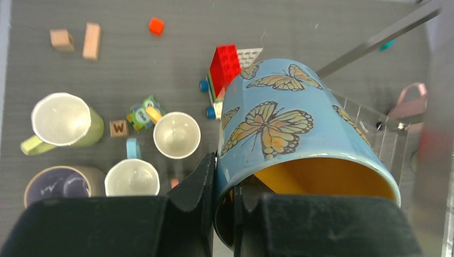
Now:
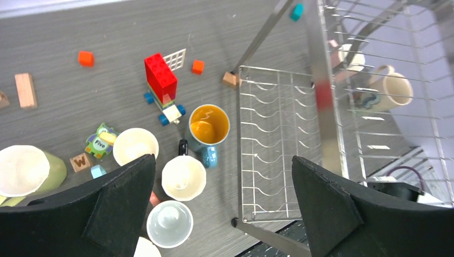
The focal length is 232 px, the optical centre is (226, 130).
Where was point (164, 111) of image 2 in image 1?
[214, 105]
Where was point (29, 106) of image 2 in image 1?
[90, 57]
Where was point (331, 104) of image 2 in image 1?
[445, 177]
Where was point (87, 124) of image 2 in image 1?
[136, 92]
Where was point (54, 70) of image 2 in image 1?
[123, 30]
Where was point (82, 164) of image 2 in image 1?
[120, 130]
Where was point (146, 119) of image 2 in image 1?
[194, 106]
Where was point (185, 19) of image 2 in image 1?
[265, 14]
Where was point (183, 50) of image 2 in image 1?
[259, 50]
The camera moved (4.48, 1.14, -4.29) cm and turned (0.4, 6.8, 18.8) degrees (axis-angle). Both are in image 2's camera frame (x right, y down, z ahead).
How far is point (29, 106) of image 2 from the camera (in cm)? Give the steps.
Match in image 1: (90, 57)
Lens distortion: small
Without the rotation = (90, 57) rotated by (-0.4, -6.8, -18.8) degrees = (33, 109)
Shift in x = 33 - 29 = 4 px, too small to triangulate
Depth by eye ≈ 48.3 cm
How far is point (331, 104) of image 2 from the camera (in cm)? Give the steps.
Match in image 1: (445, 177)
Lens distortion: small
Without the rotation = (445, 177) rotated by (-0.4, -6.8, -18.8) degrees = (402, 112)
Shift in x = 402 - 331 = 71 px
Pixels from centre = 402 - 226 = 176 px
Depth = (focal length · move right - pixels from centre · move ahead) / shift = (232 · 4.48 - 176 · (-4.29)) / 71 = (1039.36 - (-755.04)) / 71 = 1794.4 / 71 = 25.3 cm
